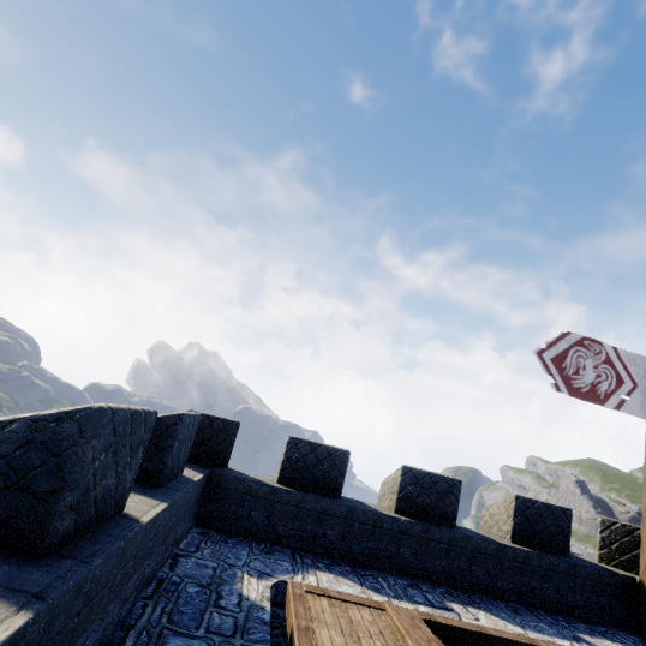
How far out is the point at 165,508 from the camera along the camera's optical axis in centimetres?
411

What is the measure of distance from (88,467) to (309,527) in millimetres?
5702

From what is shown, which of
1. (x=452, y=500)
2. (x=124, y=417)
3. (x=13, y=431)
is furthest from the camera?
(x=452, y=500)

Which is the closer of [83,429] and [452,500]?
[83,429]

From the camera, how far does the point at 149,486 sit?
15.7ft

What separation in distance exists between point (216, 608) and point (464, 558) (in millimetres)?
5284

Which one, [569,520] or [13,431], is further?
[569,520]

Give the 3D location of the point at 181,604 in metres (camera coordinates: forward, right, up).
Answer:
(4.24, -1.60, -3.20)

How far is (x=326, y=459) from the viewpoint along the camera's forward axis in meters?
7.90

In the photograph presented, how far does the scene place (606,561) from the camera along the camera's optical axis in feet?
27.6

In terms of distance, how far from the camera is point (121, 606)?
3.43 meters

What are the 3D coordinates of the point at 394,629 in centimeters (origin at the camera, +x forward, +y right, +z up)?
(501, 94, -409)

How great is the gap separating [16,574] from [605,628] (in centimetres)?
1008

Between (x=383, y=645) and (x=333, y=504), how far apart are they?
297cm

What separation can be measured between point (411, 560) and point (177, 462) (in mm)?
5017

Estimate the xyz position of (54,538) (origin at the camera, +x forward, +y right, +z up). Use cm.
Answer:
(241, -173, -140)

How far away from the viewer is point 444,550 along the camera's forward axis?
7507 millimetres

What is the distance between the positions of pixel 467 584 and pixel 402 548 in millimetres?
1447

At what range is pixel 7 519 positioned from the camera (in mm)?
2375

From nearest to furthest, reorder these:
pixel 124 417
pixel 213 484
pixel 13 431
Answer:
pixel 13 431 < pixel 124 417 < pixel 213 484

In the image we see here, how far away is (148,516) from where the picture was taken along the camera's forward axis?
3658 mm

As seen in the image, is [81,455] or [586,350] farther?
[586,350]

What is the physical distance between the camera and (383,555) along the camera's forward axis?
24.1 feet
